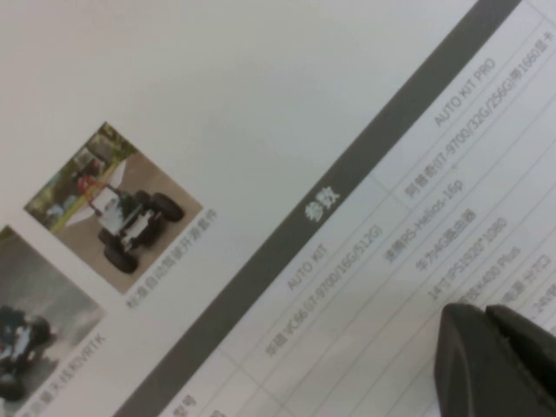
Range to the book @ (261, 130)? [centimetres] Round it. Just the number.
12
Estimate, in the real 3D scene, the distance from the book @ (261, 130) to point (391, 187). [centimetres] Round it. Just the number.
3
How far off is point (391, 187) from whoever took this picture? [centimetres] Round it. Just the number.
12
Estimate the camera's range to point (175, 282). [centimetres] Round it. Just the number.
11
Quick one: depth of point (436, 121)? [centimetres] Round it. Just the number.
12
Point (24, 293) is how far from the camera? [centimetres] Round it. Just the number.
11
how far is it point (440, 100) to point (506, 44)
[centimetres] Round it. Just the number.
2
